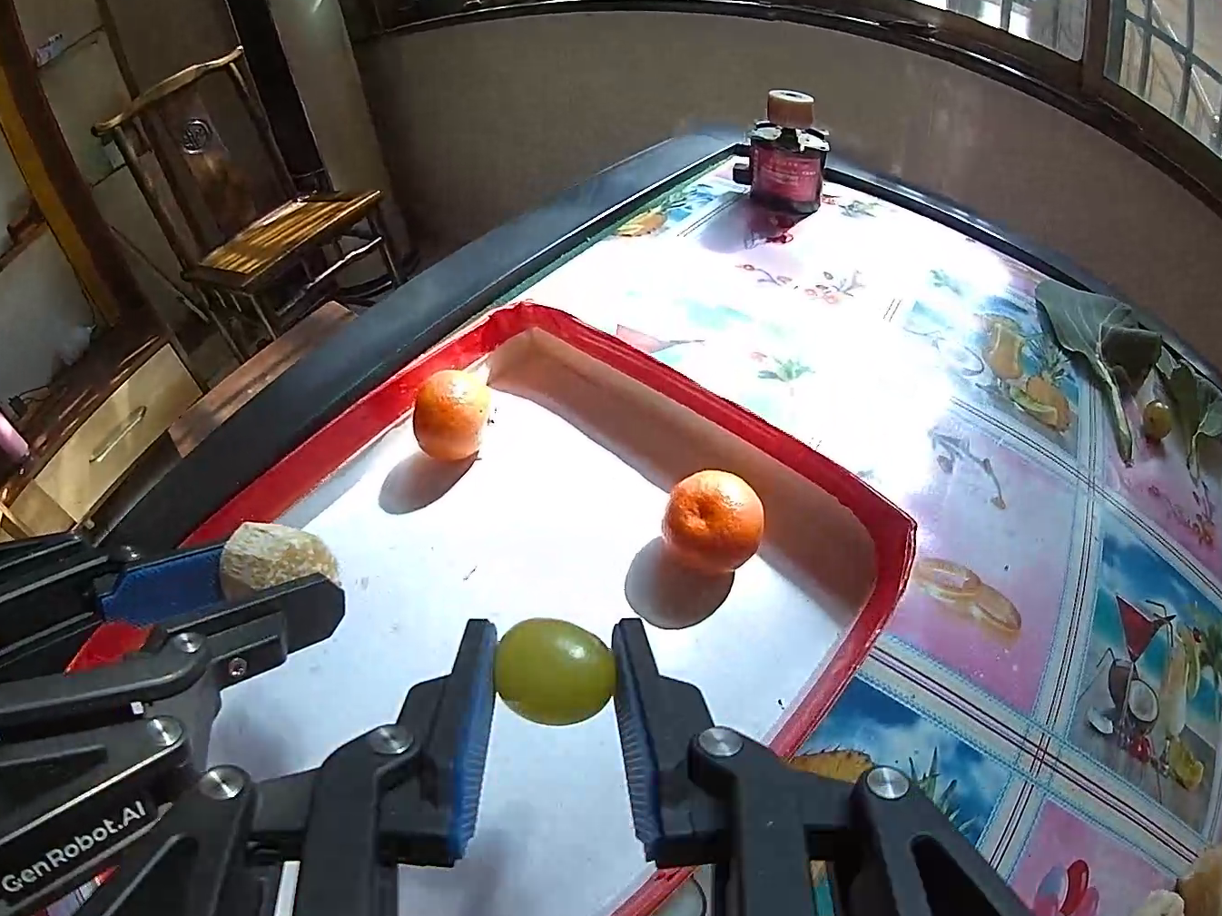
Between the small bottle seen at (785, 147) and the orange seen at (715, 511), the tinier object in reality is the orange.
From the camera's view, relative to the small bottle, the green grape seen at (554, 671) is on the left.
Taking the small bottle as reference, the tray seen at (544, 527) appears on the left side in the photo.
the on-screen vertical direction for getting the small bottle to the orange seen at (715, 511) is down
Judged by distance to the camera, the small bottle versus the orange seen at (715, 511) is farther.
